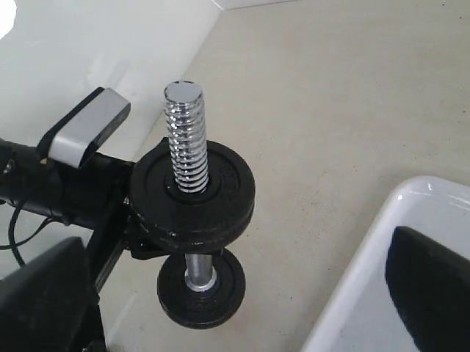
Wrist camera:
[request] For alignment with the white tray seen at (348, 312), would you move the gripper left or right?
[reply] right
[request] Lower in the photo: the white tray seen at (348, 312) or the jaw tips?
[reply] the white tray seen at (348, 312)
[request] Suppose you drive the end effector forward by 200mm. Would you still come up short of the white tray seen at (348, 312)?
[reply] no
